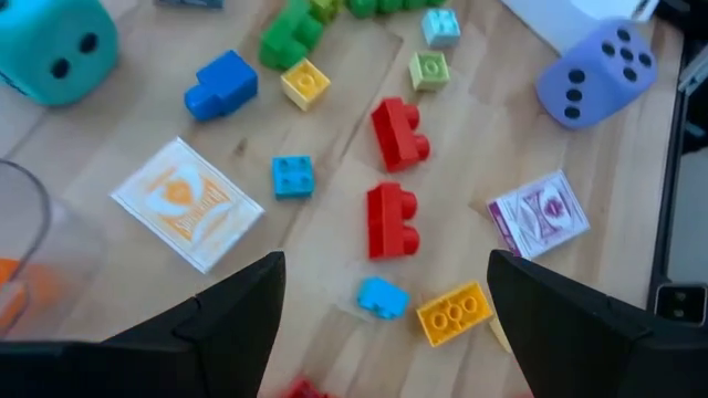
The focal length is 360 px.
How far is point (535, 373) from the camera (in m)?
0.084
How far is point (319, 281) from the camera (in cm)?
30.2
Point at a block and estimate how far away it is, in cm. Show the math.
Pixel: (454, 313)
Opposite edges: (445, 294), (463, 330)
Size in pixels = sqrt((463 - 445)^2 + (330 - 294)^2) = 40 px
True size ≈ 3.4 cm
Distance = focal length * true size / size in pixels = 360 * 3.4 / 40 = 30.6 cm
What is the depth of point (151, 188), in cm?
26.9
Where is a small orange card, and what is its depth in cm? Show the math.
Pixel: (178, 195)
Opposite edges: (143, 166), (234, 242)
Size in pixels = sqrt((234 - 143)^2 + (242 - 166)^2) = 119 px
True size ≈ 9.0 cm
Distance = focal length * true size / size in pixels = 360 * 9.0 / 119 = 27.2 cm
